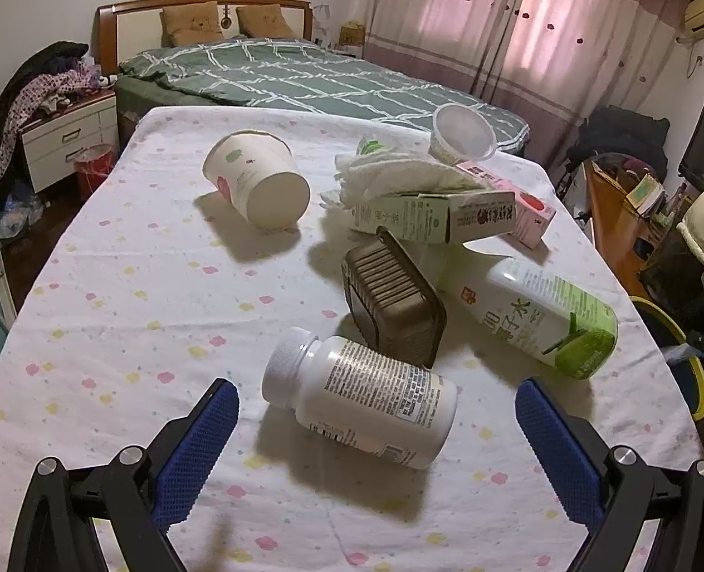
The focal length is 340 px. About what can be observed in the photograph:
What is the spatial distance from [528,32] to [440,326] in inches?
128.65

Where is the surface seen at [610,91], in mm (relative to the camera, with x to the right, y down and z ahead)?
(2202, -1713, 1974)

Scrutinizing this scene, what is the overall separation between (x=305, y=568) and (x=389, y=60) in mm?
3643

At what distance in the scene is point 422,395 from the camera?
0.140m

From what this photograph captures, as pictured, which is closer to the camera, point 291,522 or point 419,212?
point 291,522

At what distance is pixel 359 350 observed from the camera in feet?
0.504

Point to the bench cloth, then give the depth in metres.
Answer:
(125,312), 0.189 metres

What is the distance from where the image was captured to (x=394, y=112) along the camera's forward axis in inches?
50.22

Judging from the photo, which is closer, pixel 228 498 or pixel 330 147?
pixel 228 498

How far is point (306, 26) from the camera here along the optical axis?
2.458 m

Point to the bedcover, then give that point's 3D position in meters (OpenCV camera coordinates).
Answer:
(309,73), at (-0.255, -1.194, 1.654)

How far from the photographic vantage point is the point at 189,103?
3.757 ft

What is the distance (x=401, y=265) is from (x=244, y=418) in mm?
114

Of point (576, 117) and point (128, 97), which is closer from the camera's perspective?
point (128, 97)

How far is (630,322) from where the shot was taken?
29.1cm

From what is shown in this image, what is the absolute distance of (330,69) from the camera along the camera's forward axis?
5.970 ft

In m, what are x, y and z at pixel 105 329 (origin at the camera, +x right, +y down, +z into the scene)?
(-0.157, 0.027, 0.176)

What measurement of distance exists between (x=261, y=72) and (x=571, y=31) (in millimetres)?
2548

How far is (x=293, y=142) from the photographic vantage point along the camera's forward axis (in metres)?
0.399
